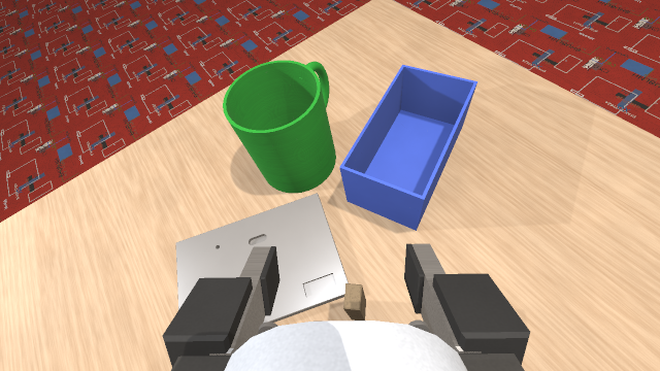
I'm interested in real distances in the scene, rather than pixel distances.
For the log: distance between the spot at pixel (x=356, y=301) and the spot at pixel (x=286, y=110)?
225 millimetres
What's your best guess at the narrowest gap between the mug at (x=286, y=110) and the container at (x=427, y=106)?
33 millimetres
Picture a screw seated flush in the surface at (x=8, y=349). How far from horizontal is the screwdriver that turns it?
90°
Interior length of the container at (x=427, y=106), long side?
134 millimetres
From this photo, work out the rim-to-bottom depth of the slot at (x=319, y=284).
3 millimetres
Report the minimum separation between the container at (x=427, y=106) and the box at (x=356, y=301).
80 millimetres
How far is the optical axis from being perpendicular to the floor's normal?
59°
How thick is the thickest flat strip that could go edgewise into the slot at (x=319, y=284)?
12 millimetres
